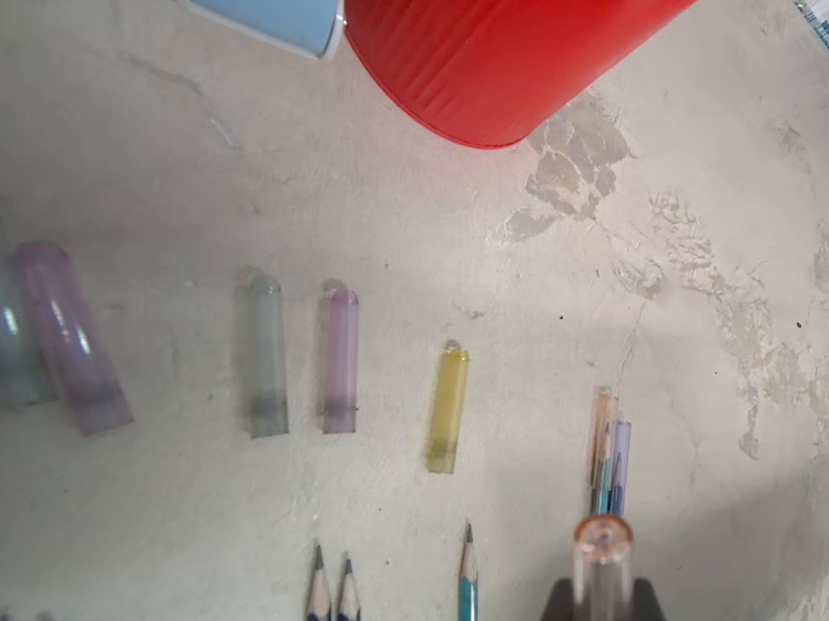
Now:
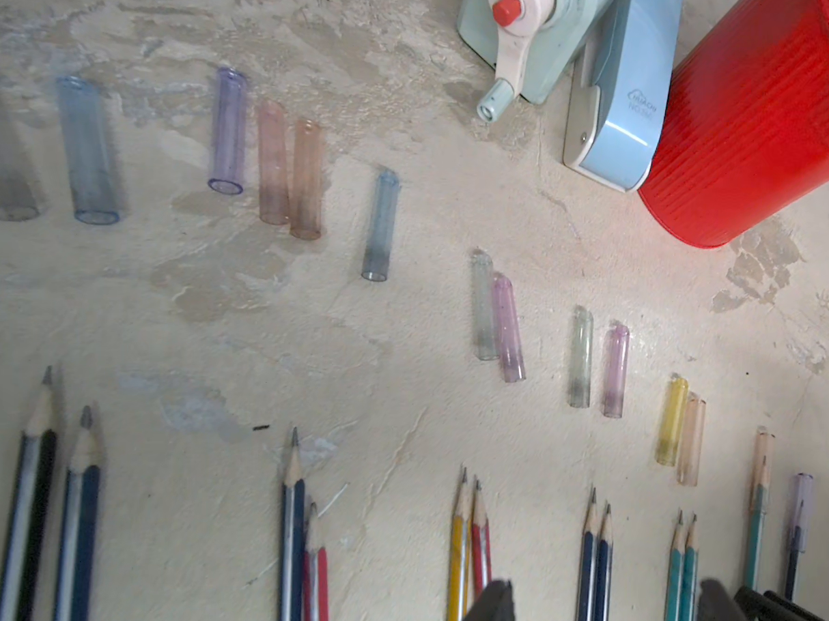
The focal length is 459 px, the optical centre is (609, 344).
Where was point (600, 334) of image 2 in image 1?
[307, 307]
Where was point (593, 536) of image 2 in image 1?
[320, 616]
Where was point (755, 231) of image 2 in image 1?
[565, 119]
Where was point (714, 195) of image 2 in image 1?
[469, 67]
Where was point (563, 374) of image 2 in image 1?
[233, 389]
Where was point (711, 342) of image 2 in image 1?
[507, 284]
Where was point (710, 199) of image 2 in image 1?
[465, 74]
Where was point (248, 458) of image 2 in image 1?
out of view
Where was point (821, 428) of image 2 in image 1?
[657, 362]
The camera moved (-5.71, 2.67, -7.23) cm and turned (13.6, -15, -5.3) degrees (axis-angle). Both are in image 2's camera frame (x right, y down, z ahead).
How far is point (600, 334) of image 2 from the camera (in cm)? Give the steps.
Same point in image 1: (307, 307)
Lens distortion: small
Corrected for the turn = (307, 307) rotated by (-13.6, 15, 5.3) degrees = (456, 395)
Shift in x = 456 − 600 = -144 px
Pixels from centre = 456 − 609 = -153 px
Depth = (focal length × move right − pixels from centre × move ahead) ÷ shift = (459 × (-5.71) − (-153) × (-7.23)) ÷ (-144) = (-2620.89 − 1106.19) ÷ (-144) = -3727.08 ÷ (-144) = 25.9 cm
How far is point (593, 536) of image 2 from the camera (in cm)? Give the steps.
Same point in image 1: (320, 616)
Lens distortion: small, but non-square pixels can throw off triangulation
Estimated depth ≈ 22.4 cm
